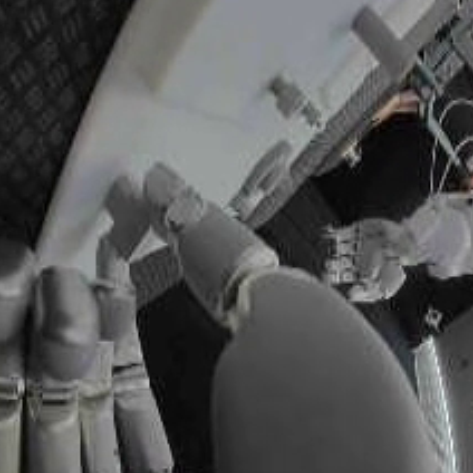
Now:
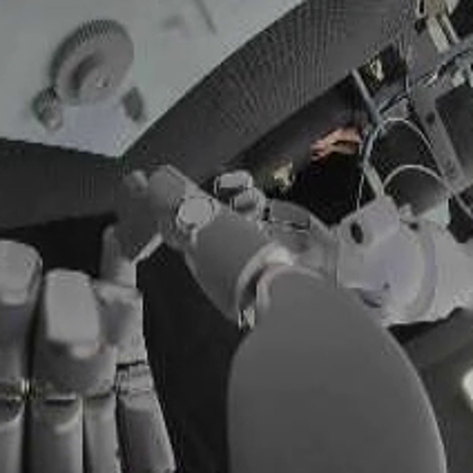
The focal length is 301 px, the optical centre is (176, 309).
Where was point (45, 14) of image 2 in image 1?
[254, 154]
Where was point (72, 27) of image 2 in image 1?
[262, 153]
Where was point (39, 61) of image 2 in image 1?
[240, 178]
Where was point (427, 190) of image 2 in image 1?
out of view
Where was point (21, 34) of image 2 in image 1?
[239, 169]
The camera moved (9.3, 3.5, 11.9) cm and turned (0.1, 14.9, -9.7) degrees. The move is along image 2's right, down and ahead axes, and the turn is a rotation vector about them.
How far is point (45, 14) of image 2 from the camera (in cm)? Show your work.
Match in image 1: (254, 154)
Lens distortion: too large to triangulate
Estimated depth ~ 12.9 cm
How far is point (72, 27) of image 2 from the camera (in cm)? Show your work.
Match in image 1: (262, 153)
Lens distortion: too large to triangulate
Estimated depth ~ 14.9 cm
